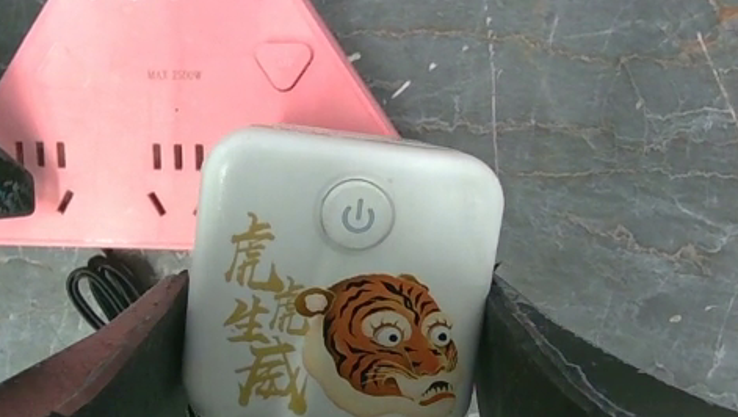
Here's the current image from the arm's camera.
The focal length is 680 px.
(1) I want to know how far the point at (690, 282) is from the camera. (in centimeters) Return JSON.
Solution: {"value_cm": 23.4}
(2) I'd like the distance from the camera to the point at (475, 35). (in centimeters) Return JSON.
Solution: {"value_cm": 23.3}
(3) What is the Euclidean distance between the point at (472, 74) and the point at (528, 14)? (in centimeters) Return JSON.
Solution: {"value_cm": 2.8}
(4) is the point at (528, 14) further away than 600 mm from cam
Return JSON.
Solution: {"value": false}
